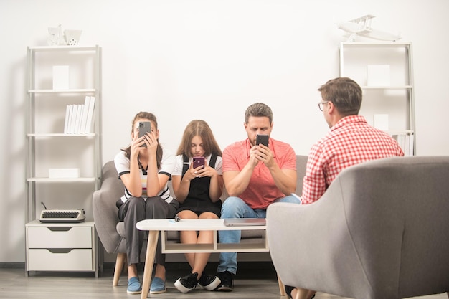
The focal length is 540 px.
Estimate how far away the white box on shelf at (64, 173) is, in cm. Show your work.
Opposite edges: (48, 173), (79, 173)
Physical size: about 24.0 cm
Size in the image = 79 - 48 = 31 px
Distance = focal length * physical size / size in the image = 540 * 24.0 / 31 = 418.1 cm
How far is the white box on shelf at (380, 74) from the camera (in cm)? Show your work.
Opposite edges: (367, 75), (390, 75)
Physical size: about 18.3 cm
Size in the image = 390 - 367 = 23 px
Distance = focal length * physical size / size in the image = 540 * 18.3 / 23 = 429.7 cm
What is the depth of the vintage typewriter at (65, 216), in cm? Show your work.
Opposite edges: (39, 216), (85, 216)
Physical size: about 33.6 cm
Size in the image = 85 - 39 = 46 px
Distance = focal length * physical size / size in the image = 540 * 33.6 / 46 = 394.4 cm
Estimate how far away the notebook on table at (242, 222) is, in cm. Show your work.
Opposite edges: (223, 222), (265, 221)
Physical size: about 22.9 cm
Size in the image = sqrt((265 - 223)^2 + (222 - 221)^2) = 42 px
Distance = focal length * physical size / size in the image = 540 * 22.9 / 42 = 294.4 cm
